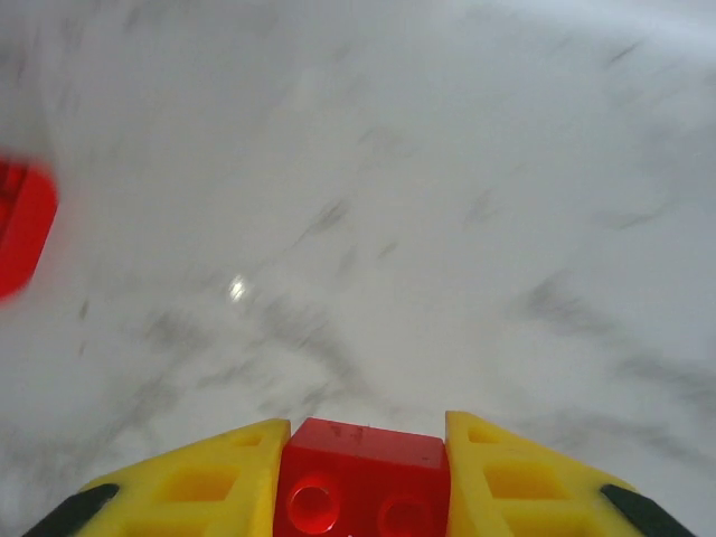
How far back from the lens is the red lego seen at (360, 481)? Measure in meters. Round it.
That's 0.07 m.
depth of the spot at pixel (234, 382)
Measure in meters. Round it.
About 0.17 m from the camera.
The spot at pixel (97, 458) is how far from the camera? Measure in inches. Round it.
Somewhere near 7 in.
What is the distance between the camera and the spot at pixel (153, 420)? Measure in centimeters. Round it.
It's roughly 18 cm from the lens.
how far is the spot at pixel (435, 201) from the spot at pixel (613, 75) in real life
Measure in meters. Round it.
approx 0.08 m
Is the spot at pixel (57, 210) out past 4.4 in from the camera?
yep
